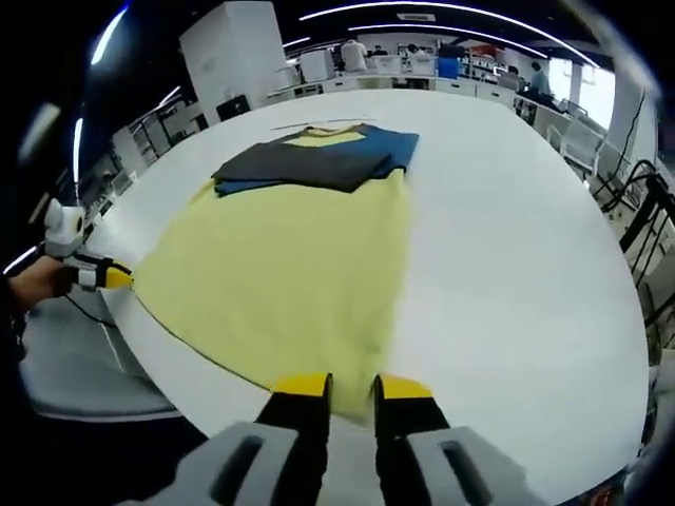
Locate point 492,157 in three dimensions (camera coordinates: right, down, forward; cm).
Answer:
(22.0, -17.4, 25.5)

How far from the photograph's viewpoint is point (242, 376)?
0.415 feet

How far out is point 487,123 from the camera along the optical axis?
36.9cm

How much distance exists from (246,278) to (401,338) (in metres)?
0.135

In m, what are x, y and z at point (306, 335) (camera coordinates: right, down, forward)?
(-0.027, 0.042, 0.139)

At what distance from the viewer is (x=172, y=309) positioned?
170 millimetres

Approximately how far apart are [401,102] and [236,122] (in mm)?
794

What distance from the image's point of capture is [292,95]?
215.3 cm

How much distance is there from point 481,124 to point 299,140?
41.0 centimetres

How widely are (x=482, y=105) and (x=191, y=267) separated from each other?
91.2 centimetres

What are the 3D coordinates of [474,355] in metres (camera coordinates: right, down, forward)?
(0.077, 0.052, 0.113)

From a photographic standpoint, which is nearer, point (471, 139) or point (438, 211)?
point (438, 211)

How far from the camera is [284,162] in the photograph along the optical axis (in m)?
0.304

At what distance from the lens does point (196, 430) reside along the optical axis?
0.100 m

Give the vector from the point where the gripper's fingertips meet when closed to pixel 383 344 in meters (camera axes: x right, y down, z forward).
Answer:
(0.010, -0.011, 0.000)

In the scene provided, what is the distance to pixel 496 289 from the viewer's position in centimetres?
13.6

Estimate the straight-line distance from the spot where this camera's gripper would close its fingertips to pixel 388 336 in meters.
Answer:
0.020

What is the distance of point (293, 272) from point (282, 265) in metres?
0.015

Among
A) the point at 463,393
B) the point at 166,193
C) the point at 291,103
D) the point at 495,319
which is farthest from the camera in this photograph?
the point at 291,103

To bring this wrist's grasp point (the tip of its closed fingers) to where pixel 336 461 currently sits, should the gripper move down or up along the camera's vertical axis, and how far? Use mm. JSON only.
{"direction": "down", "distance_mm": 49}

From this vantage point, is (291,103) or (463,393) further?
(291,103)

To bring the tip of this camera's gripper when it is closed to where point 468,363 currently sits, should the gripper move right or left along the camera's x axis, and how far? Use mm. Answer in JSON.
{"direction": "right", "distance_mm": 61}

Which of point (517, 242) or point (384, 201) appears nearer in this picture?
point (517, 242)

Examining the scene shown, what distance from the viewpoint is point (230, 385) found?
12.3cm

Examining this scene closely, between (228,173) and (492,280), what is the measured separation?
1.316ft

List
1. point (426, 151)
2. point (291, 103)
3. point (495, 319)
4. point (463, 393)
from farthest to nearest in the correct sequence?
point (291, 103)
point (426, 151)
point (495, 319)
point (463, 393)

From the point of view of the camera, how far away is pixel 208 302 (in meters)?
0.169
